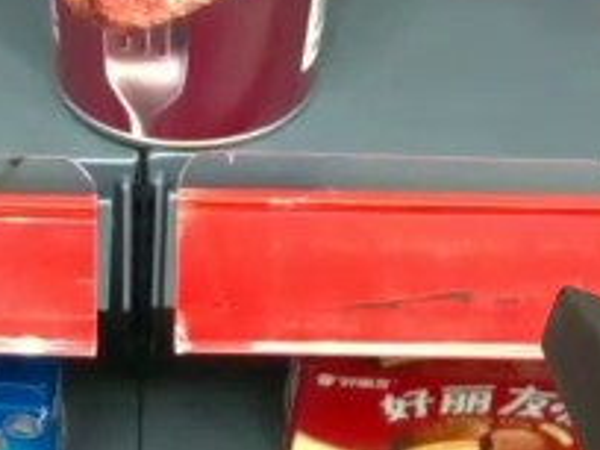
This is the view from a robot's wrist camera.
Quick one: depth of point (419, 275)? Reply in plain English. Point (419, 275) lies at roughly 237 millimeters from the camera.
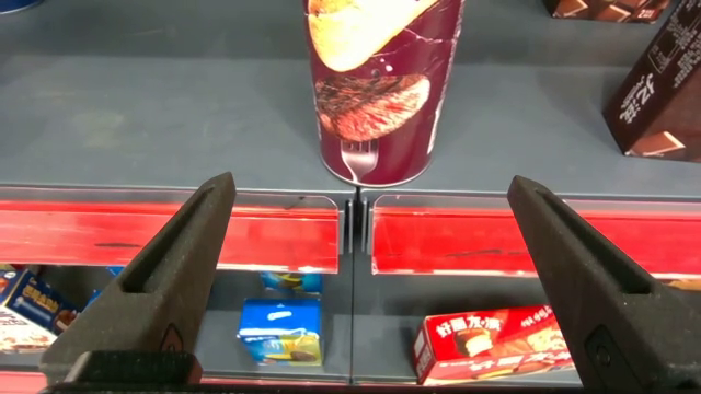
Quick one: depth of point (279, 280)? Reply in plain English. Point (279, 280) lies at roughly 551 millimeters from the camera.
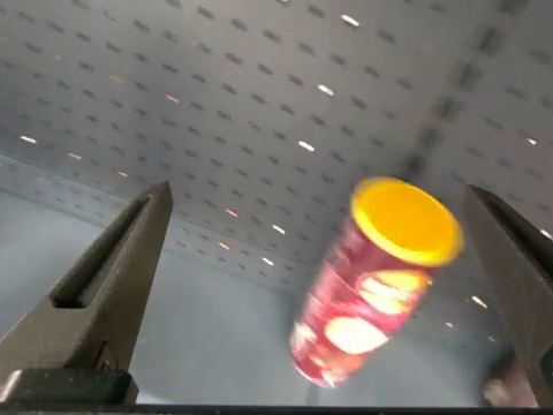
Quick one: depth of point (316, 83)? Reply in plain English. Point (316, 83) lies at roughly 291 millimeters from the camera.
